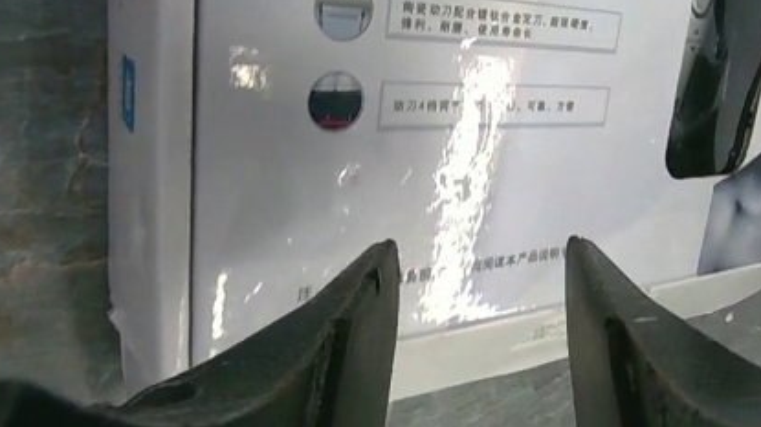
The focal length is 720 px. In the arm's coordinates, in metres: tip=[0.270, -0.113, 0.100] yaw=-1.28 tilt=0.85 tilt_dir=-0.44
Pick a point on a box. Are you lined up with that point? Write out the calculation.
Box: at (428, 8)
Going straight down, the gripper lands at: (401, 215)
Gap right in the image ~ 0.007 m
Gap up in the image ~ 0.049 m
Image right, in the arm's axes = (cos(yaw), sin(yaw)) = (cos(-1.28), sin(-1.28)) = (0.287, -0.958)
Image up, in the arm's axes = (-sin(yaw), cos(yaw)) = (0.958, 0.287)
Move = gap right * image right + gap up * image up = 0.007 * (0.287, -0.958) + 0.049 * (0.958, 0.287) = (0.049, 0.007) m
Goal = tip + move = (0.270, -0.113) + (0.049, 0.007) = (0.319, -0.106) m
Length of the move = sqrt(0.049**2 + 0.007**2) = 0.049 m
Lined up (within 0.02 m)? 0.049 >= 0.02, so no
